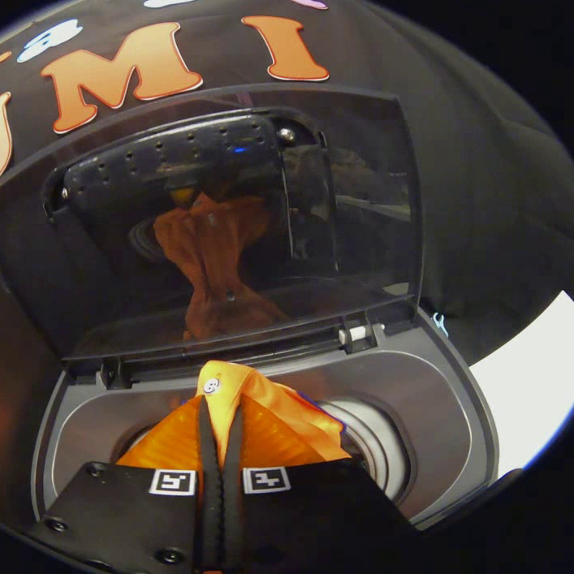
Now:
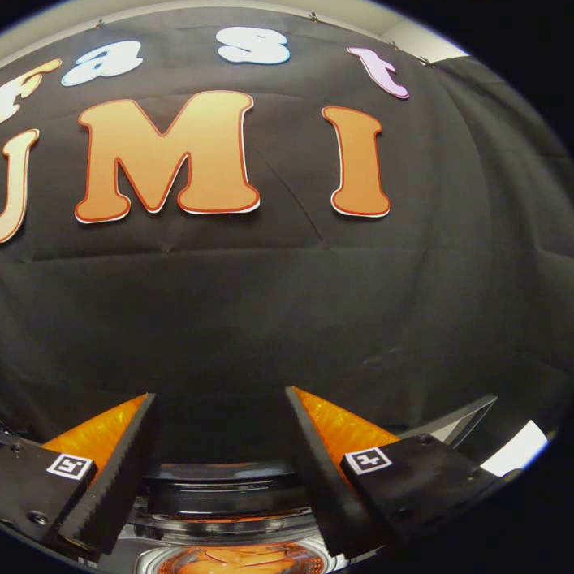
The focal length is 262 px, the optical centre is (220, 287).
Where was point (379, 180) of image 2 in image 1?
[311, 57]
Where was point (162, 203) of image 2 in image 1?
[122, 100]
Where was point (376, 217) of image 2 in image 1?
[317, 81]
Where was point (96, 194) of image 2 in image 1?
[67, 111]
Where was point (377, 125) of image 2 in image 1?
[297, 24]
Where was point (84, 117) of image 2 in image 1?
[44, 71]
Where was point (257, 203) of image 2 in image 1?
[201, 81]
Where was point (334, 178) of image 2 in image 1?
[266, 58]
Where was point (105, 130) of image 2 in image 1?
[64, 72]
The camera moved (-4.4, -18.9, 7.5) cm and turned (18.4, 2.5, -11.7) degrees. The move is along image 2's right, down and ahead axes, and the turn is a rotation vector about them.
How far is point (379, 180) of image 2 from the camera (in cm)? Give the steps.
Match in image 1: (311, 57)
Lens distortion: too large to triangulate
Depth by eye ≈ 47.5 cm
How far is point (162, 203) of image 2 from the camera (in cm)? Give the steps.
Match in image 1: (122, 100)
Lens distortion: too large to triangulate
Depth by eye ≈ 46.2 cm
